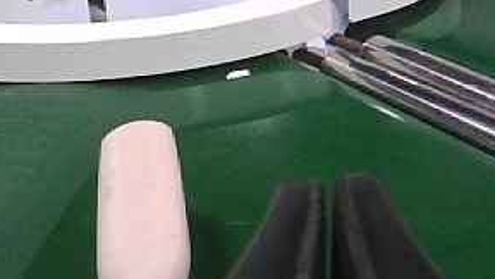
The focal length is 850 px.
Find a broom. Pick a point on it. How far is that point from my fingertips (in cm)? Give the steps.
Where the fingertips would meet: pixel (322, 239), depth ≈ 12.0 cm
Broom: pixel (141, 228), depth ≈ 35.6 cm
Forward = object depth - fingertip depth = 35.6 - 12.0 = 23.6 cm
Right of the fingertips ≈ -7.5 cm
Down from the fingertips ≈ 5.4 cm
Distance = sqrt(forward^2 + right^2 + down^2) = sqrt(23.6^2 + (-7.5)^2 + 5.4^2) = 25.3 cm
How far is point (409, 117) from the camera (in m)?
0.570
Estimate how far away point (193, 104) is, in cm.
60.2
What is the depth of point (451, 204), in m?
0.467
